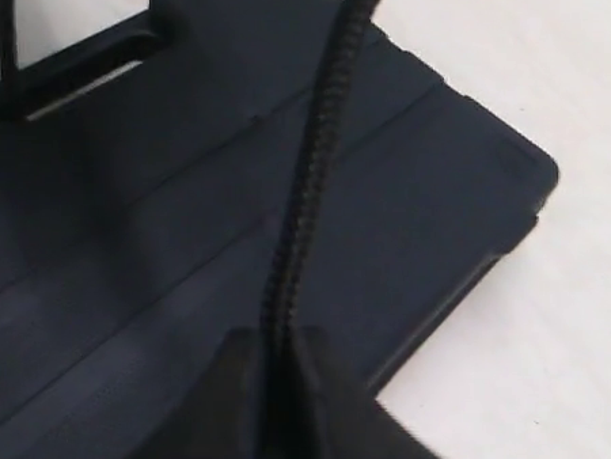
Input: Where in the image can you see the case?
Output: [94, 194]
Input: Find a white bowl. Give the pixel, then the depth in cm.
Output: I can't tell, because I don't see any white bowl.
